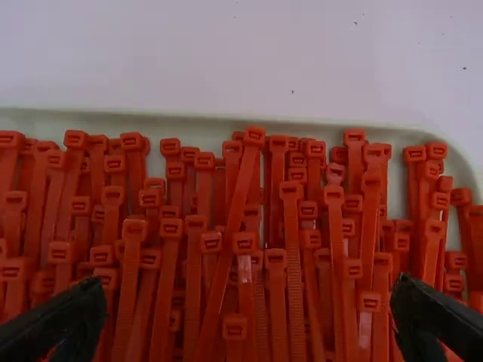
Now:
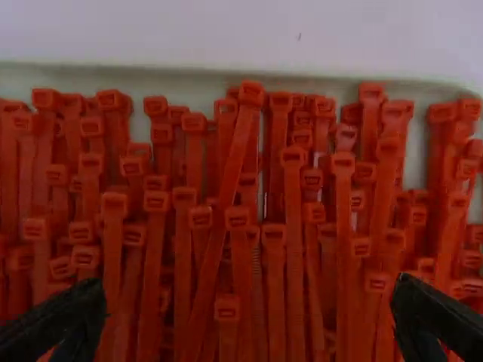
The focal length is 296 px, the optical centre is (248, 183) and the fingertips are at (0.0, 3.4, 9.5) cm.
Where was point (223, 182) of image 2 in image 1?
[230, 211]
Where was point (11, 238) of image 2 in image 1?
[35, 264]
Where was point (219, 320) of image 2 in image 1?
[226, 338]
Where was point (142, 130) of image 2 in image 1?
[158, 168]
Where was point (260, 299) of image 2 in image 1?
[264, 319]
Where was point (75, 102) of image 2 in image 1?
[101, 142]
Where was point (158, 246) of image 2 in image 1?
[171, 269]
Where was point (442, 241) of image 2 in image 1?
[424, 264]
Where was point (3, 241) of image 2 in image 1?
[29, 263]
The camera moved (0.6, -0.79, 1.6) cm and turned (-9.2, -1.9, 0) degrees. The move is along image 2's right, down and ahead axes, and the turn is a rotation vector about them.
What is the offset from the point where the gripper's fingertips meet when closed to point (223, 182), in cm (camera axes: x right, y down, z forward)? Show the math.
Match in image 1: (230, 211)
Lens distortion: small
Corrected for the turn = (230, 211) rotated by (9.2, 1.9, 0) degrees = (240, 163)
Shift in y = 163 - 182 = -19 px
Pixels from centre = 163 - 183 = -20 px
Depth = (focal length * move down - pixels from centre * move ahead) / shift = (296 * (-0.79) - (-20) * 1.6) / (-19) = (-233.84 - (-32)) / (-19) = -201.84 / (-19) = 10.6 cm
Right of the camera = (x - centre x) * depth / focal length = (223 - 248) * 10.6 / 296 = -0.9 cm
Down from the camera = (y - centre y) * depth / focal length = (182 - 183) * 10.6 / 296 = 0.0 cm
Offset = (right, down, depth) - fingertips = (-0.9, 0.0, 10.6) - (0.0, 3.4, 9.5) = (-0.9, -3.4, 1.1) cm
Would closing now pinch that exact spot? no
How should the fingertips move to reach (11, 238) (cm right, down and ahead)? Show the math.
Match in image 1: (35, 264)
Lens distortion: small
Corrected for the turn = (35, 264) rotated by (9.2, 1.9, 0) degrees = (56, 213)
Shift in x = 56 - 11 = 45 px
Pixels from centre = 56 - 248 = -192 px
Depth = (focal length * move right - pixels from centre * move ahead) / shift = (296 * 0.6 - (-192) * 1.6) / 45 = (177.6 - (-307.2)) / 45 = 484.8 / 45 = 10.8 cm
Right of the camera ~ -8.8 cm
Down from the camera ~ 2.0 cm
Offset = (right, down, depth) - fingertips = (-8.8, 2.0, 10.8) - (0.0, 3.4, 9.5) = (-8.8, -1.4, 1.3) cm
Would closing now pinch that exact spot? no
